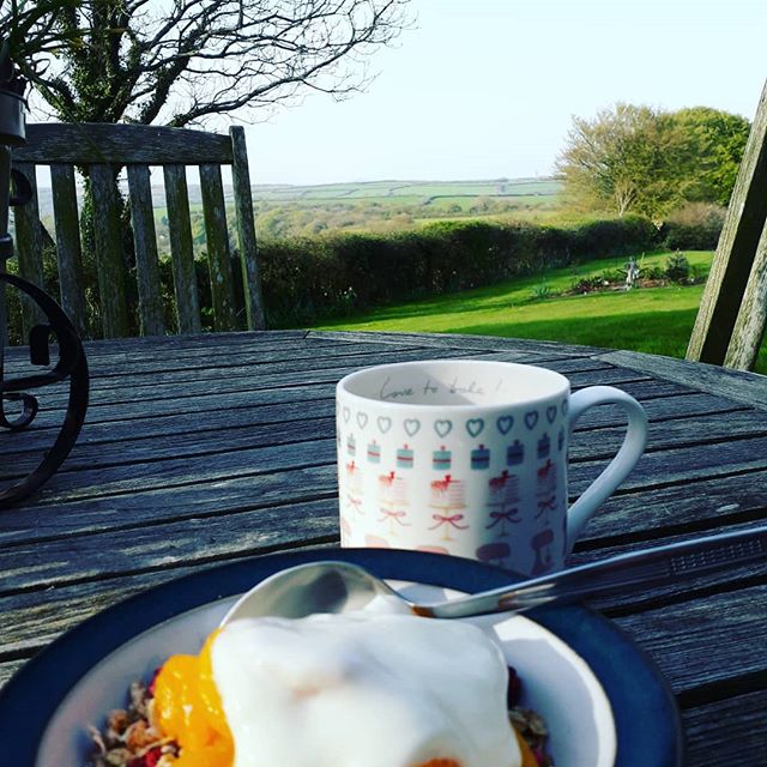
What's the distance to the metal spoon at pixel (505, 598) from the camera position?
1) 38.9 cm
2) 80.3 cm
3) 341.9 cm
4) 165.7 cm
1)
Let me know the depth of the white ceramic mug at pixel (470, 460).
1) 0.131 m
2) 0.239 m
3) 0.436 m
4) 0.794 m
3)
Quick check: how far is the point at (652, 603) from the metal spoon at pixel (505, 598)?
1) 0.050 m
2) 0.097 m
2)
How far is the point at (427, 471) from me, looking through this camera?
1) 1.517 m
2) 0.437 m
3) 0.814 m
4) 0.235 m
2)
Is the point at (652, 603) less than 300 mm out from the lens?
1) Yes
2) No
2)
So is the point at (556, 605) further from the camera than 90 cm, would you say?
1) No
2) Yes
1)
